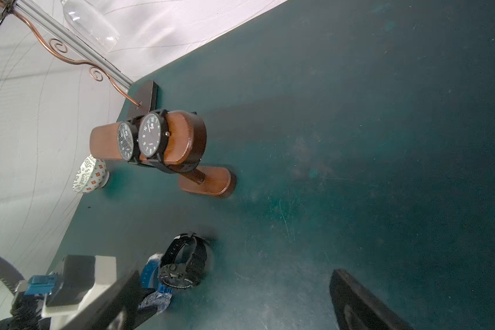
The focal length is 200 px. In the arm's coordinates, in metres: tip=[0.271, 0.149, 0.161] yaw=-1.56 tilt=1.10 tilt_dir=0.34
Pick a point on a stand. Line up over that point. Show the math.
Stand: at (186, 136)
Spot straight below the gripper: (313, 290)
Offset right in the image ≈ -0.049 m
Offset up in the image ≈ 0.106 m
Image right, in the arm's axes = (cos(yaw), sin(yaw)) = (cos(-1.56), sin(-1.56)) = (0.011, -1.000)
Image up, in the arm's axes = (-sin(yaw), cos(yaw)) = (1.000, 0.011)
Move = offset right × image right + offset up × image up = -0.049 × (0.011, -1.000) + 0.106 × (1.000, 0.011) = (0.105, 0.050) m
Target = tip + move = (0.271, 0.149) + (0.105, 0.050) = (0.376, 0.199) m
Distance to move = √(0.105² + 0.050²) = 0.116 m
Lined up before moving (within 0.02 m)? 0.116 ≥ 0.02, so no
